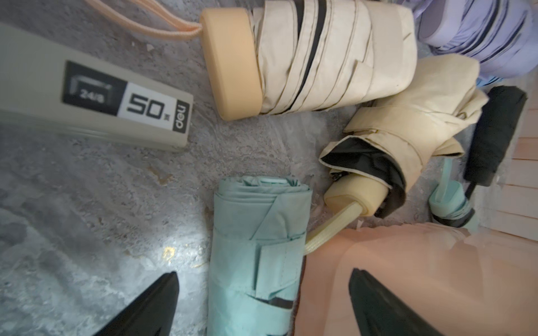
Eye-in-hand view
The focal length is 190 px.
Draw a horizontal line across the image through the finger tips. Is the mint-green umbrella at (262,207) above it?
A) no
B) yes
B) yes
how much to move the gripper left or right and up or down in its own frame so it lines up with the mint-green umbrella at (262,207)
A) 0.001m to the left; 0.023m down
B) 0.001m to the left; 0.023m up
B) 0.001m to the left; 0.023m up
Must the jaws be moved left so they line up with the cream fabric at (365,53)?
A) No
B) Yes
A) No
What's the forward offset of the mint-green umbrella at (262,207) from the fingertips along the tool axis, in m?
0.025m
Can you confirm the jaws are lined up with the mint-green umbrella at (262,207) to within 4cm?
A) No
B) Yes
B) Yes
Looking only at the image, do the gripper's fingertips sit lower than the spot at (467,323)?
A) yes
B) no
B) no
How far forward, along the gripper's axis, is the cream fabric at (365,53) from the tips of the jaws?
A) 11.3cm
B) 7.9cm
B) 7.9cm
